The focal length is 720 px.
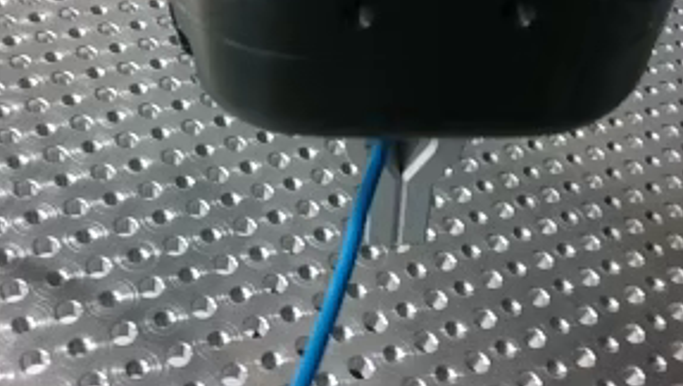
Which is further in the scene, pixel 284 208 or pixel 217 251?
pixel 284 208

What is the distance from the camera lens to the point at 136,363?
24.2 centimetres

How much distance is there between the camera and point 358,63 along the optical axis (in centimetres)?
8.6

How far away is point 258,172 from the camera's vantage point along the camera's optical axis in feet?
1.007

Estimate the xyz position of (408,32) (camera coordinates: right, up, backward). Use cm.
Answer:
(0.8, 1.8, -8.2)

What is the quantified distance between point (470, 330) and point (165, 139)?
14.8cm

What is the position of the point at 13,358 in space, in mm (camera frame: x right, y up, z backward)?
(-105, -53, -233)

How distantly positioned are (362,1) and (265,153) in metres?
0.238

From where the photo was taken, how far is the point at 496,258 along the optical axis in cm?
30.5

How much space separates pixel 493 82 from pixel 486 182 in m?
0.251

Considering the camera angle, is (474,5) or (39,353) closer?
(474,5)

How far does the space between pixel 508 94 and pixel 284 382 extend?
18.1 centimetres

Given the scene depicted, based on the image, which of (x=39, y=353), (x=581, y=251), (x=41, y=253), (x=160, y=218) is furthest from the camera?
(x=581, y=251)

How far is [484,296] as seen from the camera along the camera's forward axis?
0.954 ft

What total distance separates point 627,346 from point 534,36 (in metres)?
0.240

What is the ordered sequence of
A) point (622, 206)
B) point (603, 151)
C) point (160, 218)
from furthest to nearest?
1. point (603, 151)
2. point (622, 206)
3. point (160, 218)

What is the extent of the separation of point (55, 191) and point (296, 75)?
21.7 centimetres

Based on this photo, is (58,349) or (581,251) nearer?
(58,349)

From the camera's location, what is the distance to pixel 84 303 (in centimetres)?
25.1

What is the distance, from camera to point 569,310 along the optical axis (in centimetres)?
29.6

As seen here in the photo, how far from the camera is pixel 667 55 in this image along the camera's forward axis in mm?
441

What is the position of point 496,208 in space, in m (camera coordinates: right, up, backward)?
(0.070, -0.007, -0.328)

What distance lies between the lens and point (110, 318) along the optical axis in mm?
250
